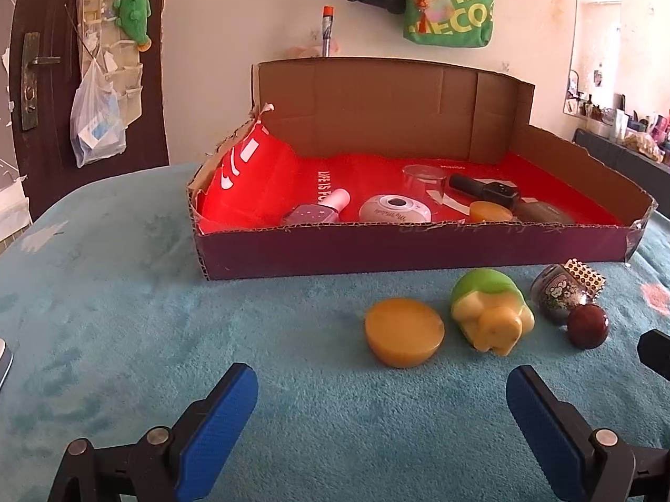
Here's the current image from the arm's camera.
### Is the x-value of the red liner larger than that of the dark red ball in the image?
no

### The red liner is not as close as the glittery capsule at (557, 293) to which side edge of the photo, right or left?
right

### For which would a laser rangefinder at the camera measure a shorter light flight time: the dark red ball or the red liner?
the dark red ball

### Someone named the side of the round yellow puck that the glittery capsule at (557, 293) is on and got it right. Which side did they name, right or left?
right

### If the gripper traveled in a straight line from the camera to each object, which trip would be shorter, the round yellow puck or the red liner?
the round yellow puck

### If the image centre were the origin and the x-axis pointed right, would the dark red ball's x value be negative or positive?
positive

